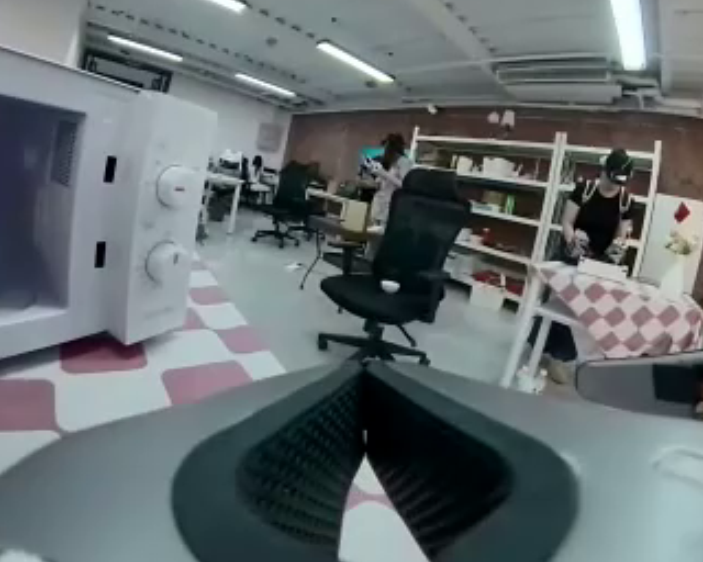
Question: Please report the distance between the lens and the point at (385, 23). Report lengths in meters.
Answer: Roughly 2.886 meters.

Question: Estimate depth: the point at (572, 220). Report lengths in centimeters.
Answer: Roughly 168.4 centimeters.

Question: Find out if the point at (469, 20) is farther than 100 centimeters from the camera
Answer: Yes.

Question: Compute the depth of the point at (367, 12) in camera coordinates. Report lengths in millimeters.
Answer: Roughly 2714 millimeters.

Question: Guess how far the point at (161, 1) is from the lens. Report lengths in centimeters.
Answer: Roughly 284.9 centimeters.

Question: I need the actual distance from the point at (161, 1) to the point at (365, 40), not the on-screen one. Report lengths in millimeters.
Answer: Roughly 2702 millimeters.

